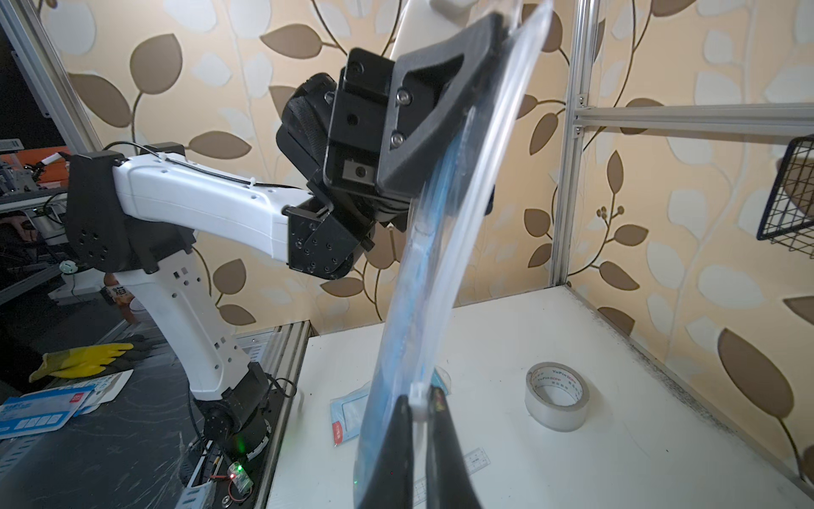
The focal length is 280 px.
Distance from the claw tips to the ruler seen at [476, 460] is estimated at 43 cm.
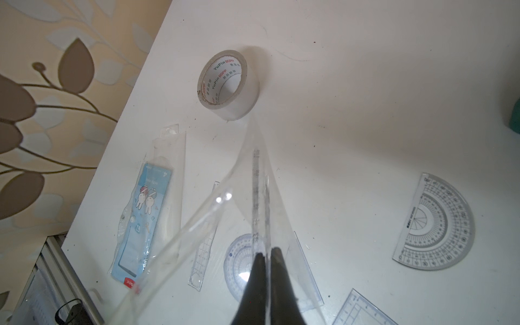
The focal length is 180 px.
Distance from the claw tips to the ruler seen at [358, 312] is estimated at 19 cm.
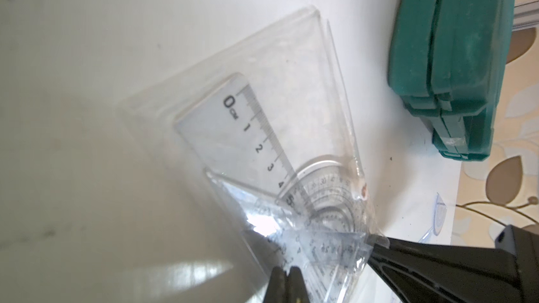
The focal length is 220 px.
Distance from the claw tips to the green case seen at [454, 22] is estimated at 16 cm.
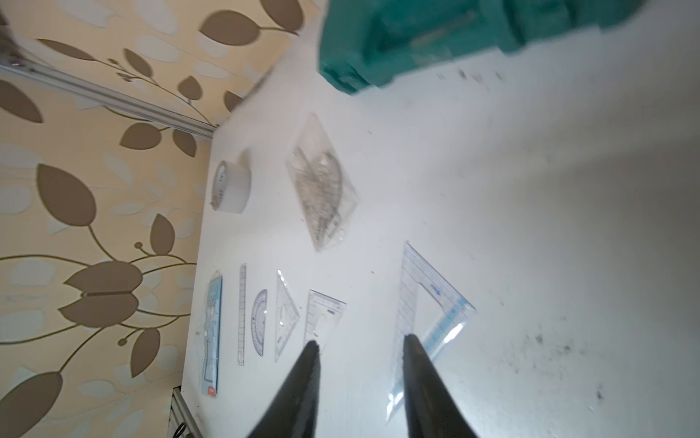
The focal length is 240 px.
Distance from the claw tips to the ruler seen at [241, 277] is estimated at 43 cm.
